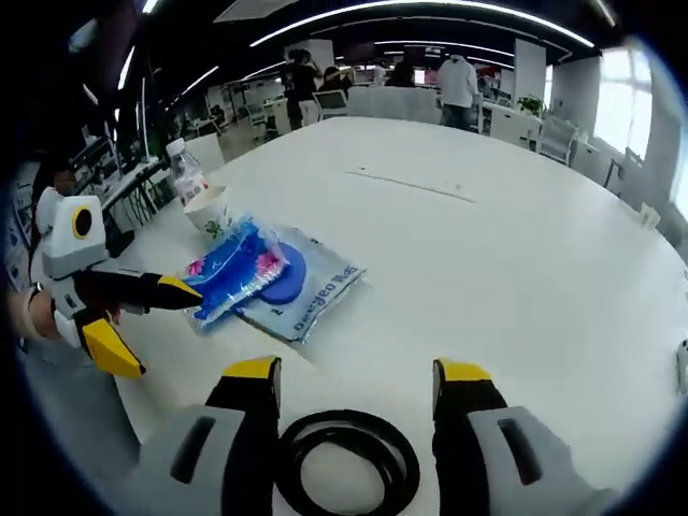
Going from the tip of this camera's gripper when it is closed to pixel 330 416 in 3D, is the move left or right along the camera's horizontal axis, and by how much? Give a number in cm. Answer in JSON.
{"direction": "left", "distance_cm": 2.9}

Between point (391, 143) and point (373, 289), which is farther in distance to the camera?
point (391, 143)

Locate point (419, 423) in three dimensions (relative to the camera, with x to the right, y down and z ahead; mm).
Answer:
(51, 125, 138)

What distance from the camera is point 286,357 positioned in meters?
0.19

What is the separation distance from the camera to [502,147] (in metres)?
0.59

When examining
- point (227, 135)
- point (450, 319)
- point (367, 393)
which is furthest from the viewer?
point (227, 135)

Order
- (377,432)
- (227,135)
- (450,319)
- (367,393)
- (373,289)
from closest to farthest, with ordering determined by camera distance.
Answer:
(377,432) → (367,393) → (450,319) → (373,289) → (227,135)

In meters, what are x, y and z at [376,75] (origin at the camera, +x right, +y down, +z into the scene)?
(0.339, -2.815, 2.568)

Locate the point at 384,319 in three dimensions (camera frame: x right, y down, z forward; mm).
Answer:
(28, 55, 208)

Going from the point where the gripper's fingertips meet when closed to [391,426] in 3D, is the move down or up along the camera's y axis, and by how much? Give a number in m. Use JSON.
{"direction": "down", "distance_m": 0.065}

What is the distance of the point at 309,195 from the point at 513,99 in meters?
4.69

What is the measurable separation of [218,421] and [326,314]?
0.17m

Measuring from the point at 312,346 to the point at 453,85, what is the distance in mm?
2655

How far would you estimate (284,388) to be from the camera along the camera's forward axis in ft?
0.54

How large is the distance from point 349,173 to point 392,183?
98mm

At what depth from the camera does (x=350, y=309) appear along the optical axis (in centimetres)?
22.0

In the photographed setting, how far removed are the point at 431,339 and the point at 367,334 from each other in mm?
59

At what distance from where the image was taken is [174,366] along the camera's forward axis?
0.17 metres

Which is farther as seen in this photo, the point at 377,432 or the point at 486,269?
the point at 486,269

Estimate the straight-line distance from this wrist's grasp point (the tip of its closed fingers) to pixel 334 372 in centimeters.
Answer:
6.7

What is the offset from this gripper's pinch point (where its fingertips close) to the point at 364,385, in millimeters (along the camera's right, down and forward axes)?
(-3, 45, 38)

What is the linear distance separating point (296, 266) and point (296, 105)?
3.54 m

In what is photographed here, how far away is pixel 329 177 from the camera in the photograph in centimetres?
43.2

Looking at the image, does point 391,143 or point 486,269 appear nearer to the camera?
point 486,269

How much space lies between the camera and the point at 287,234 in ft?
0.95

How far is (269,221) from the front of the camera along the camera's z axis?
340mm

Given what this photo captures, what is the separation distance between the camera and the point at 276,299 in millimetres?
222
